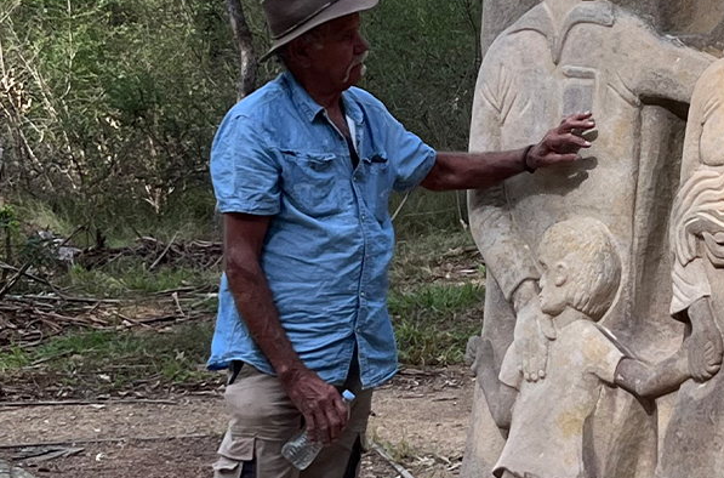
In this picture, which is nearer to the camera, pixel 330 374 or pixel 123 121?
pixel 330 374

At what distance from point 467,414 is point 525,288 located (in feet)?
11.3

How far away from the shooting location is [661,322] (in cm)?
341

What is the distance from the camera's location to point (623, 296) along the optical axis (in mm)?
3395

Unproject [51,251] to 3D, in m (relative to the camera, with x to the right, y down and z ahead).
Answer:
(-2.17, 0.09, 10.51)

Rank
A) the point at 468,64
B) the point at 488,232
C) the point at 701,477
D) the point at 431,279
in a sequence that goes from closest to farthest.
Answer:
the point at 701,477 → the point at 488,232 → the point at 431,279 → the point at 468,64

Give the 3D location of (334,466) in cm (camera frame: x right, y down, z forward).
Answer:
(-7, 58, 377)

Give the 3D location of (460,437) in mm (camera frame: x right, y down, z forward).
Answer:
(433, 875, 6549)

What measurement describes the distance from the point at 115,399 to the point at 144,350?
32.2 inches

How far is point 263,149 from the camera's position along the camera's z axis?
3.46m

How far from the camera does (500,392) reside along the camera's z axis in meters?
3.56

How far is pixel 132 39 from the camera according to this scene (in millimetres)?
14359

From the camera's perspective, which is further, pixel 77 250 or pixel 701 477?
pixel 77 250

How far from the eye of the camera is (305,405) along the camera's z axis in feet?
11.3

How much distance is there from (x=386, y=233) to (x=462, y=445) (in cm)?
286

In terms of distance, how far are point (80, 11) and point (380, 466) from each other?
30.4 ft

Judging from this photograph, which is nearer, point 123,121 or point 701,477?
point 701,477

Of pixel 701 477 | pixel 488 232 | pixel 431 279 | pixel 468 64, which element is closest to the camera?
pixel 701 477

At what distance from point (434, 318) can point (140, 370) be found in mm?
1798

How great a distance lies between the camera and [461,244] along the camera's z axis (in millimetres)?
11055

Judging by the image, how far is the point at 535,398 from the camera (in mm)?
3401

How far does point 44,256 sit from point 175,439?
3955 mm

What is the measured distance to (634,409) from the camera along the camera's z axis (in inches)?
130
